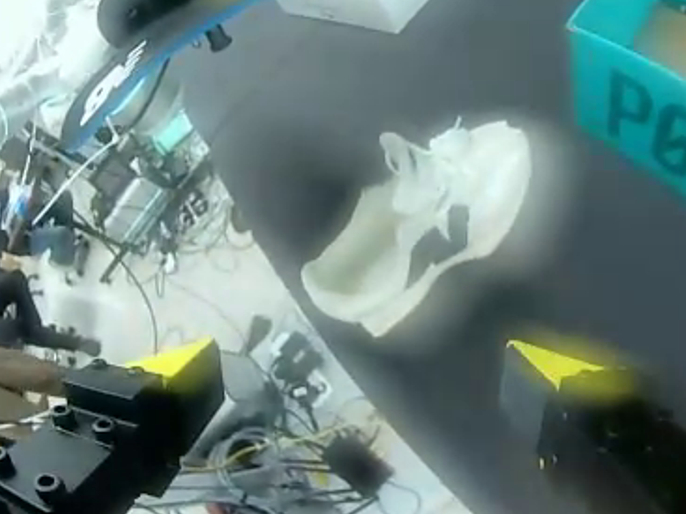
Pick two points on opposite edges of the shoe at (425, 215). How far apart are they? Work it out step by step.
True size ~ 25.1 cm
Opposite edges: (361, 324), (480, 125)
Size in the image = sqrt((480 - 361)**2 + (324 - 125)**2) = 232 px
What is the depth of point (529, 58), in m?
0.49
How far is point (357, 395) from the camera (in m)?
1.05
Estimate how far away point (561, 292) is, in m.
0.36
